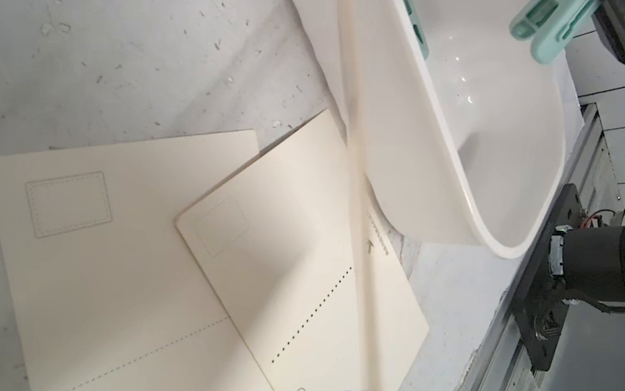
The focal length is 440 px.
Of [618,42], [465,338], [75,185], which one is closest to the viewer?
[75,185]

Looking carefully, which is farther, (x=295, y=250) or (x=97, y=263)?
(x=295, y=250)

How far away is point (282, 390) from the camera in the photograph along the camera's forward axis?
0.626ft

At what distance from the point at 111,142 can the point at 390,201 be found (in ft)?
0.441

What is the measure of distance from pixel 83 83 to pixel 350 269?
5.52 inches

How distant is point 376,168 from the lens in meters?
0.222

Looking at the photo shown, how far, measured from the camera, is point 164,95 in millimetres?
164

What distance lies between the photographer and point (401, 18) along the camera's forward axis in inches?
6.51

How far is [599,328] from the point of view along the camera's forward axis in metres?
0.491

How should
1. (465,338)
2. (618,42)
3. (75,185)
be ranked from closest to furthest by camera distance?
(75,185) → (618,42) → (465,338)

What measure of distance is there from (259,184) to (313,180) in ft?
0.104

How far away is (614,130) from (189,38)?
61.5 centimetres

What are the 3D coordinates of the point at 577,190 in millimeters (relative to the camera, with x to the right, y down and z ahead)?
(288, -6, 455)

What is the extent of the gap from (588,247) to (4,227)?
404mm

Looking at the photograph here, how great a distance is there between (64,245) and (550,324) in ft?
1.195

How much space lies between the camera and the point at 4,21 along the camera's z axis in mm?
133

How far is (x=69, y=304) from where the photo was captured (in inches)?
5.52

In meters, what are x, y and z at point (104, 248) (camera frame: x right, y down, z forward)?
(-0.065, 0.015, 0.147)

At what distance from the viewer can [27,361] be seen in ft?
0.436

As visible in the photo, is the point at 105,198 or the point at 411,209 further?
the point at 411,209

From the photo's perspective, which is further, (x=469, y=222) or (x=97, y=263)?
(x=469, y=222)

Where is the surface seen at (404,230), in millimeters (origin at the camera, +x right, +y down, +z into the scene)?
(52, 17, 240)

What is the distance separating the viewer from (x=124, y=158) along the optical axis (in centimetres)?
15.3
